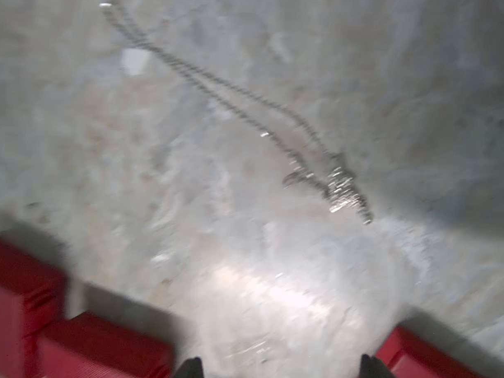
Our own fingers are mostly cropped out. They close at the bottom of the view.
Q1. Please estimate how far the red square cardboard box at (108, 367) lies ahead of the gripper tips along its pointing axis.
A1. Close to 5.1 centimeters.

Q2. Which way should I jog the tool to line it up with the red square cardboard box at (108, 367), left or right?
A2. For the red square cardboard box at (108, 367), it's left.

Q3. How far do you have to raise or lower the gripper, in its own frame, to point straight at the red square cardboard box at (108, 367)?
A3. The up/down offset of the red square cardboard box at (108, 367) from the tool axis, in the end effector's frame, is 6.7 centimeters down.

